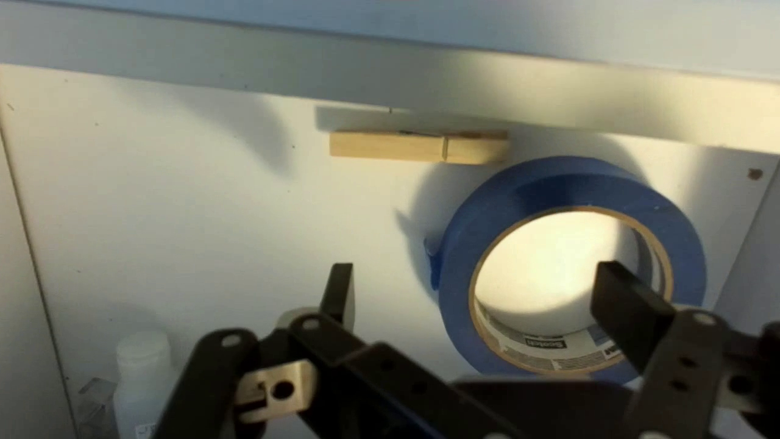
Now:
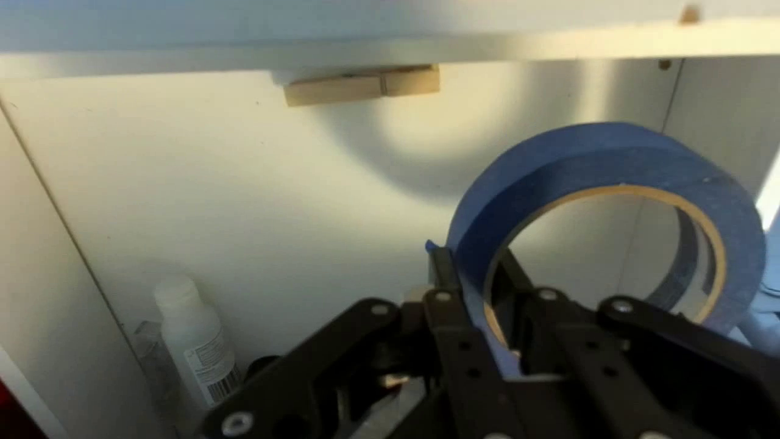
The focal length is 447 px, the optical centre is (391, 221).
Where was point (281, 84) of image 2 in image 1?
[327, 130]
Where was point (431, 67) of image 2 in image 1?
[505, 135]
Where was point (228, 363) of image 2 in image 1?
out of view
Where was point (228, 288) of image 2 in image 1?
hidden
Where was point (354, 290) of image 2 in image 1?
hidden
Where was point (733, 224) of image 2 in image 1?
moved
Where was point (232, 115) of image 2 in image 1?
[260, 154]
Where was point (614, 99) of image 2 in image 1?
[695, 204]
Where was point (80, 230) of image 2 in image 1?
[47, 258]
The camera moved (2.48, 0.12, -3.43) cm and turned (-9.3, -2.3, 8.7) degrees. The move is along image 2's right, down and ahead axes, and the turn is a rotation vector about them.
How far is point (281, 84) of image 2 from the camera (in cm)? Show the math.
Match in image 1: (327, 130)
Lens distortion: small
Corrected for the turn = (327, 130) rotated by (9.3, 2.3, -8.7) degrees = (323, 62)
Shift in x = 323 − 281 = 42 px
Pixels from centre = 323 − 391 = -68 px
Depth = (focal length × move right − pixels from centre × move ahead) ÷ shift = (447 × 2.48 − (-68) × (-3.43)) ÷ 42 = (1108.56 − 233.24) ÷ 42 = 875.32 ÷ 42 = 20.8 cm
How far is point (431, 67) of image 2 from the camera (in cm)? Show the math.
Match in image 1: (505, 135)
Lens distortion: small
Corrected for the turn = (505, 135) rotated by (9.3, 2.3, -8.7) degrees = (510, 36)
Shift in x = 510 − 431 = 79 px
Pixels from centre = 510 − 391 = 119 px
Depth = (focal length × move right − pixels from centre × move ahead) ÷ shift = (447 × 2.48 − 119 × (-3.43)) ÷ 79 = (1108.56 − (-408.17)) ÷ 79 = 1516.73 ÷ 79 = 19.2 cm
